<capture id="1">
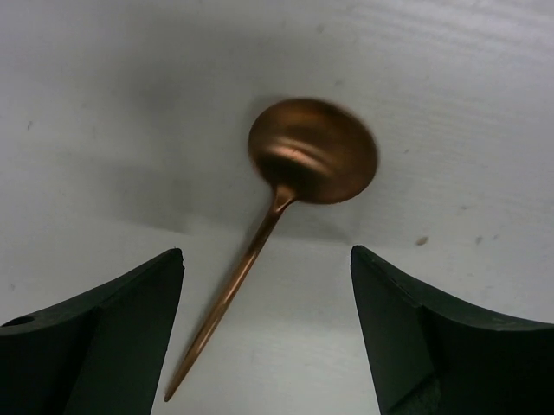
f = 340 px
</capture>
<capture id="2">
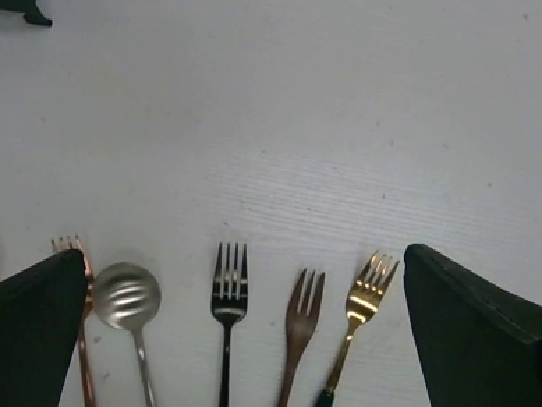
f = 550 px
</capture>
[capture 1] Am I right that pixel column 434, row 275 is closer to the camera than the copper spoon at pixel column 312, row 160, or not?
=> No.
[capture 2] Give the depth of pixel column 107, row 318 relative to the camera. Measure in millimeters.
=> 389 millimeters.
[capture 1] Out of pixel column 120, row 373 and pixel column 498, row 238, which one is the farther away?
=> Pixel column 498, row 238.
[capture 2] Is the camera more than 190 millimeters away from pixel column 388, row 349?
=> Yes.
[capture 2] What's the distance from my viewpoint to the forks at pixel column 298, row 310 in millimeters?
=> 411 millimeters.
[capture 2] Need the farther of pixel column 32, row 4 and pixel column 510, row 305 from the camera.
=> Pixel column 32, row 4.
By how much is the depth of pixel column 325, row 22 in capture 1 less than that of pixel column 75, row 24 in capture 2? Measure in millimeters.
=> 315 millimeters.
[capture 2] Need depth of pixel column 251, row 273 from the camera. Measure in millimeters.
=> 416 millimeters.
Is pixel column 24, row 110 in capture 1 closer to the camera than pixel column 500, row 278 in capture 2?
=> Yes.
